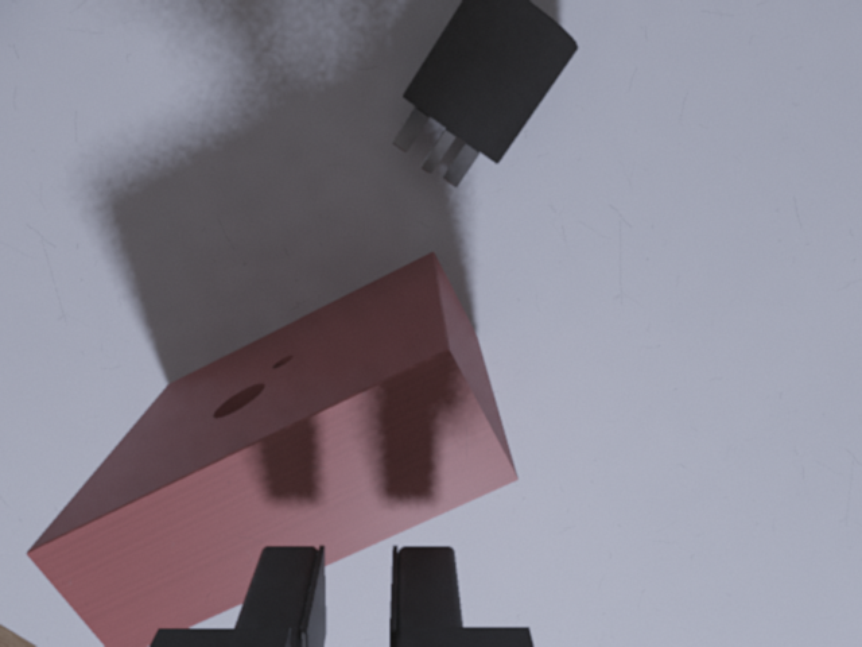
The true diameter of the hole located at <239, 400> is 0.018 m.
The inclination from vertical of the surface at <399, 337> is 0°.
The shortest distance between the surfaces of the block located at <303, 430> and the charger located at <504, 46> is 0.027 m.
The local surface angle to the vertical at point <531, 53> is 86°.
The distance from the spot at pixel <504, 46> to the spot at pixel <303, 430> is 0.130 m.
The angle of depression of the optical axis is 71°.
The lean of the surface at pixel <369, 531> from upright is 90°.
